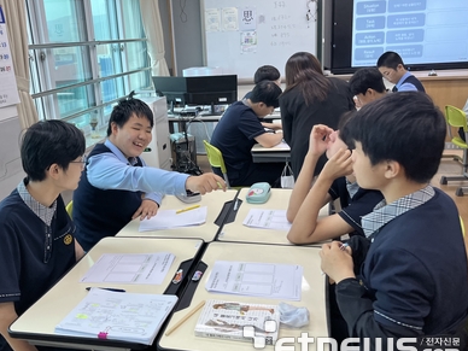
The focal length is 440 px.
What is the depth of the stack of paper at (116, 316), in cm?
118.3
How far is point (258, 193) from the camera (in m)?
2.02
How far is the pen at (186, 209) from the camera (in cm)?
201.6
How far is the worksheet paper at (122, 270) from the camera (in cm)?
146.7
